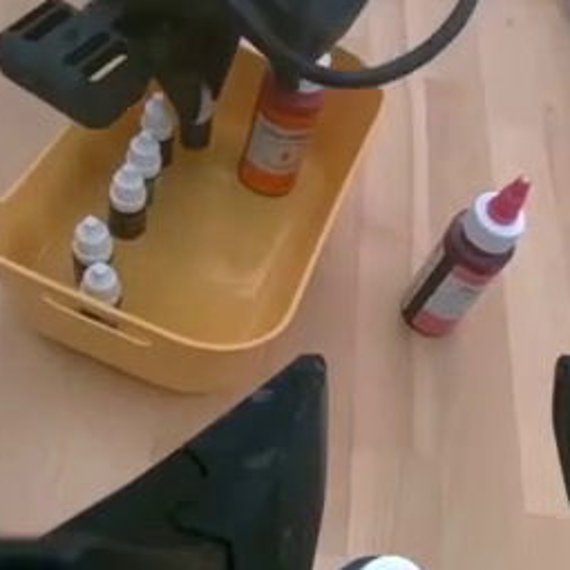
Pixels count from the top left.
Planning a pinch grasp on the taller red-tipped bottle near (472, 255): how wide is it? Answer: 1.3 inches
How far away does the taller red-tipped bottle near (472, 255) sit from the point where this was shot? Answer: 14.1 inches
